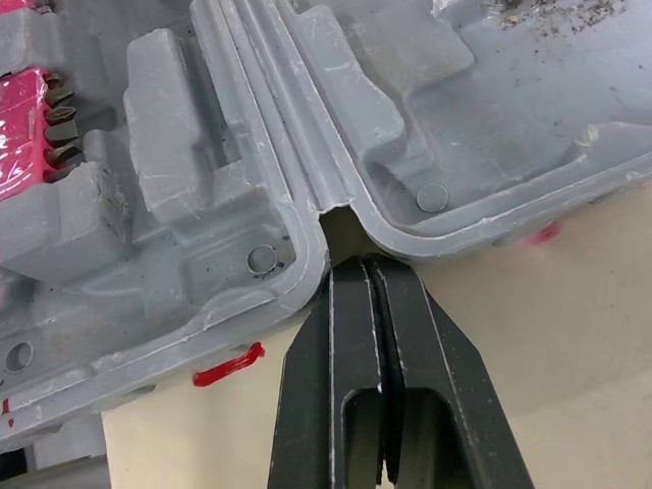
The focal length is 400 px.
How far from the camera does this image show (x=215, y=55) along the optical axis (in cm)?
11.9

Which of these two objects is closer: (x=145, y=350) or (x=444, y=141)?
(x=145, y=350)

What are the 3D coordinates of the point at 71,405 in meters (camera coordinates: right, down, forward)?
(-0.054, 0.035, 0.083)

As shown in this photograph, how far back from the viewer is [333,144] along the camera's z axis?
0.10 metres

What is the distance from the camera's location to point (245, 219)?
111mm

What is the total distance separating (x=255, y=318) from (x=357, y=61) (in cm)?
7.5

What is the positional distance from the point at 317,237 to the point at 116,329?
0.220 feet

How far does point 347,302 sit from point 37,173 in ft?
0.33

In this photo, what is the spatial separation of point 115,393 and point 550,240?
0.389 ft

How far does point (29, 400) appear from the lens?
8.6 cm

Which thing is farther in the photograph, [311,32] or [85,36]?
[85,36]

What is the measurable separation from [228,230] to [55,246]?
0.05 meters

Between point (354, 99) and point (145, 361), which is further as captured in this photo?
point (354, 99)

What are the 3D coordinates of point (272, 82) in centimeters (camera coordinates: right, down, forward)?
(-1.5, -4.4, 11.0)

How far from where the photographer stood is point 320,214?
0.09 metres

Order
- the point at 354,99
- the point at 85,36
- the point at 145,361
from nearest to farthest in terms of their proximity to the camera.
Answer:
1. the point at 145,361
2. the point at 354,99
3. the point at 85,36

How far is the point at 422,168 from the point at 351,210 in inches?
1.05

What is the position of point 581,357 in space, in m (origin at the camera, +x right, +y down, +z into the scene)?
(0.070, 0.031, 0.107)

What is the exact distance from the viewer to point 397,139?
0.324ft

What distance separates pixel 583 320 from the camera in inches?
4.31

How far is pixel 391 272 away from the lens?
8.1cm

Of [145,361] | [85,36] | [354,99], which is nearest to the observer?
[145,361]

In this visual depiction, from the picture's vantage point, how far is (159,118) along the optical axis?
4.62 inches
